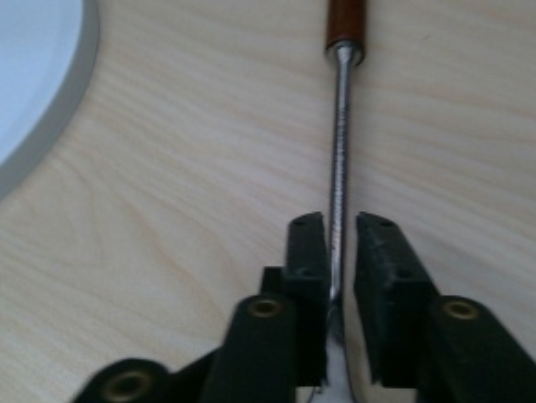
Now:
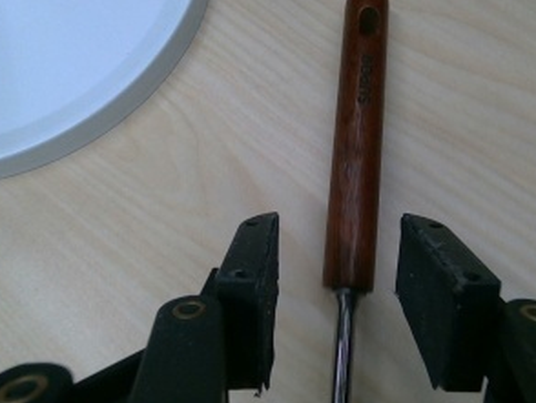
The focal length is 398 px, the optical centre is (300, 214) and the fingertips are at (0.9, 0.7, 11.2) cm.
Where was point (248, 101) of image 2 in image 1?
[139, 147]
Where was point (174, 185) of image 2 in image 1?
[69, 241]
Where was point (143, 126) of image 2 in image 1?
[36, 188]
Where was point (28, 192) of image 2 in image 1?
out of view
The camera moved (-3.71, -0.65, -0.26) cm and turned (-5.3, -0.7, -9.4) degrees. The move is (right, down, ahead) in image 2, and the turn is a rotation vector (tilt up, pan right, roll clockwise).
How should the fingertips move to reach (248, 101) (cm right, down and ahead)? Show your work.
In image 1: (139, 147)
Lens distortion: small
Corrected for the turn = (139, 147) rotated by (5.3, 0.7, 9.4) degrees = (157, 83)
Parallax in x = 157 − 248 = -91 px
Pixels from centre = 157 − 300 = -143 px
Depth = (focal length × move right − pixels from centre × move ahead) / parallax = (398 × (-3.71) − (-143) × (-0.26)) / (-91) = (-1476.58 − 37.18) / (-91) = -1513.76 / (-91) = 16.6 cm
Right of the camera = (x − centre x) × depth / focal length = (248 − 300) × 16.6 / 398 = -2.2 cm
Down from the camera = (y − centre y) × depth / focal length = (101 − 214) × 16.6 / 398 = -4.7 cm
Offset = (right, down, depth) − fingertips = (-2.2, -4.7, 16.6) − (0.9, 0.7, 11.2) = (-3.1, -5.4, 5.4) cm
Between the fingers? no
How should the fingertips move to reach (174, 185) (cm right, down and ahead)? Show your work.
In image 1: (69, 241)
Lens distortion: small
Corrected for the turn = (69, 241) rotated by (5.3, 0.7, 9.4) degrees = (77, 167)
Parallax in x = 77 − 174 = -97 px
Pixels from centre = 77 − 300 = -223 px
Depth = (focal length × move right − pixels from centre × move ahead) / parallax = (398 × (-3.71) − (-223) × (-0.26)) / (-97) = (-1476.58 − 57.98) / (-97) = -1534.56 / (-97) = 15.8 cm
Right of the camera = (x − centre x) × depth / focal length = (174 − 300) × 15.8 / 398 = -5.0 cm
Down from the camera = (y − centre y) × depth / focal length = (185 − 214) × 15.8 / 398 = -1.2 cm
Offset = (right, down, depth) − fingertips = (-5.0, -1.2, 15.8) − (0.9, 0.7, 11.2) = (-5.9, -1.9, 4.6) cm
Between the fingers? no
